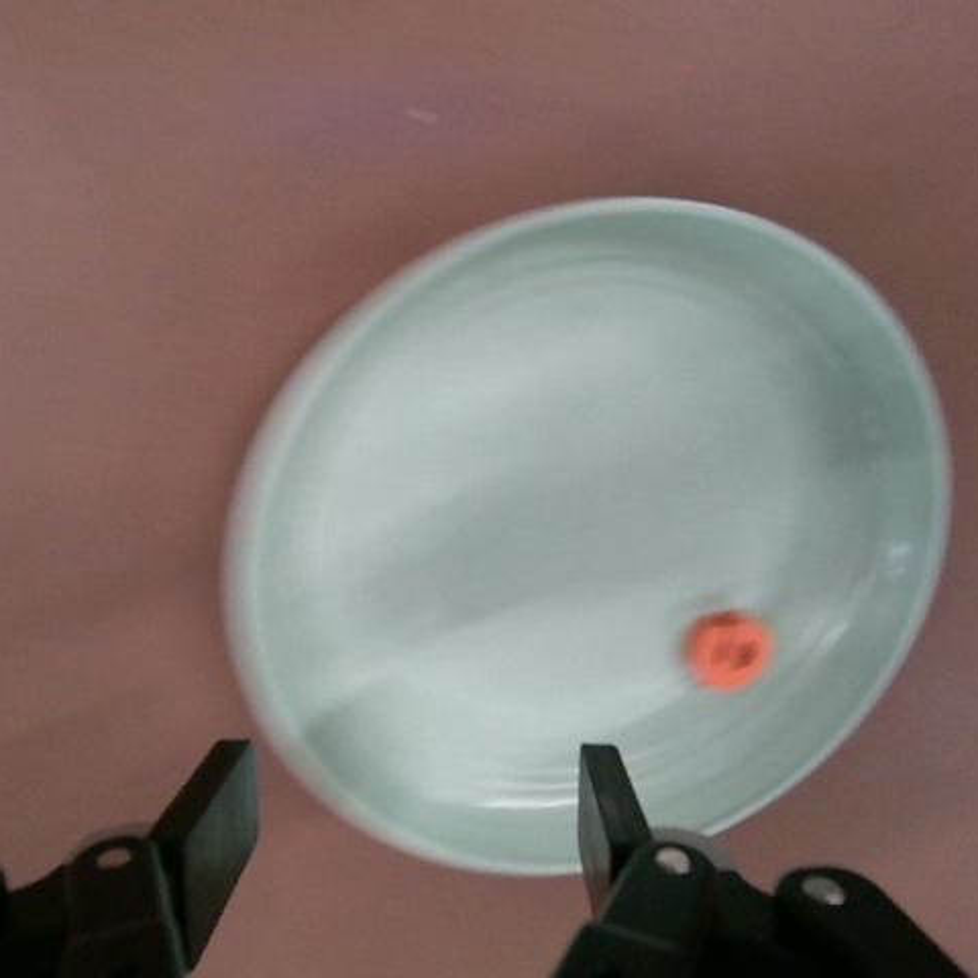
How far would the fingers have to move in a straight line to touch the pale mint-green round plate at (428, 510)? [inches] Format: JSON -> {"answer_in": 3.0}
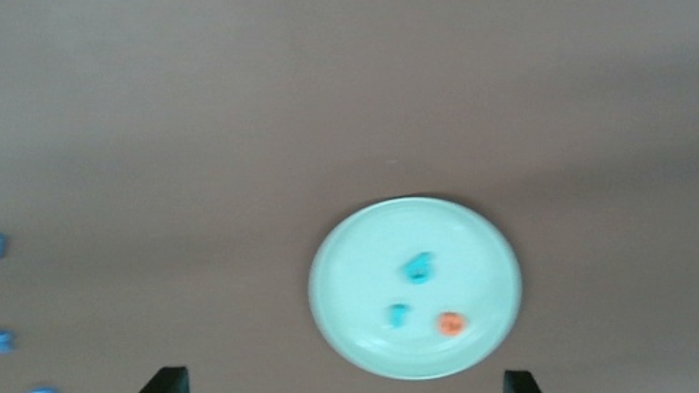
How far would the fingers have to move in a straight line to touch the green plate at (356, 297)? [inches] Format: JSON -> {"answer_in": 15.0}
